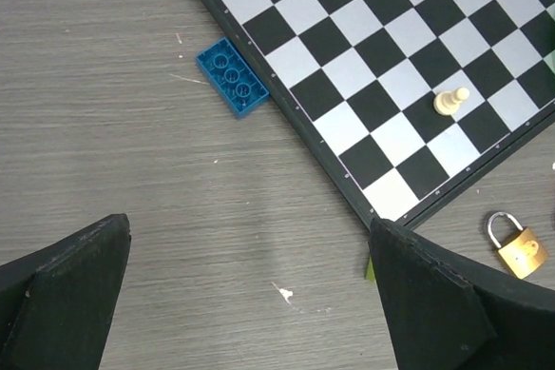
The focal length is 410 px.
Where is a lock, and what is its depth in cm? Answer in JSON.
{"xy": [523, 254], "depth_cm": 35.4}
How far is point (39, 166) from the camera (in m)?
0.35
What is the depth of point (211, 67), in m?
0.36
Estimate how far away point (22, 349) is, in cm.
8.0
